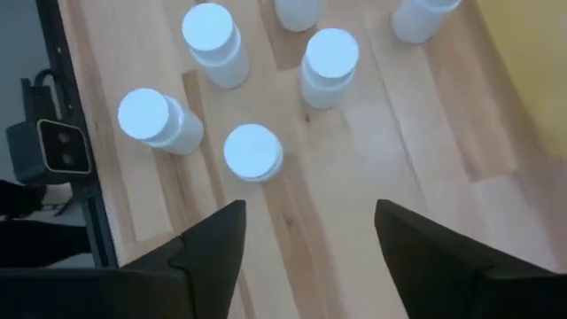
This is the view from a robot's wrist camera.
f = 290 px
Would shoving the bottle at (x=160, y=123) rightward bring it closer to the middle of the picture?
Yes.
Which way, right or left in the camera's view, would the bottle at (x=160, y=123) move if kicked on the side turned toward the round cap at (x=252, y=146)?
Left.
